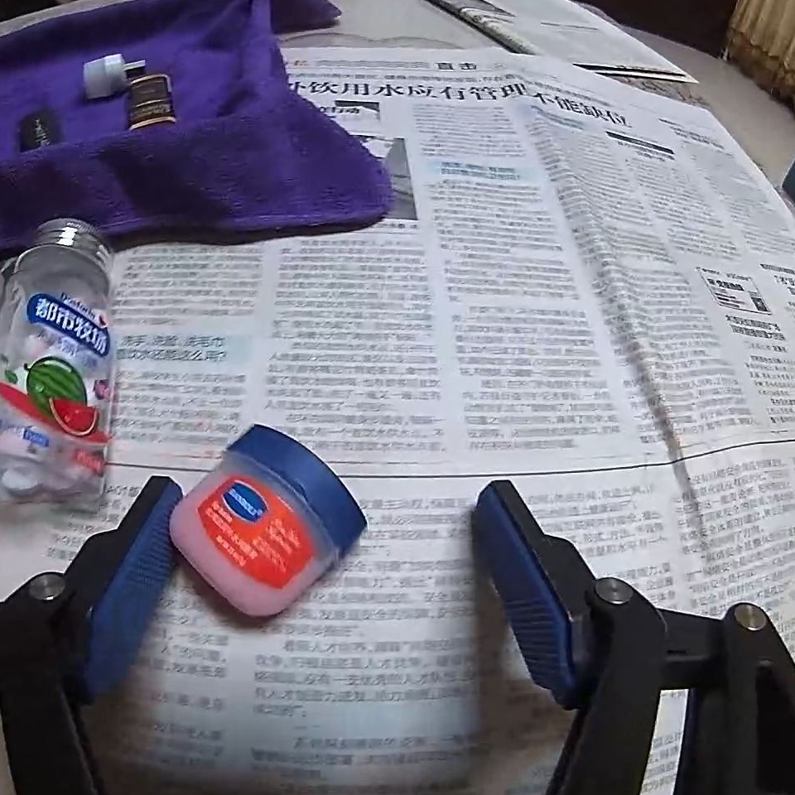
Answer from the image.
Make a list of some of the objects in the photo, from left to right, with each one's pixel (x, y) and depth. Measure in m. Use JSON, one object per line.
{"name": "black battery", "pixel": [149, 96], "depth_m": 0.217}
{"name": "pink vaseline jar", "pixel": [272, 517], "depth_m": 0.099}

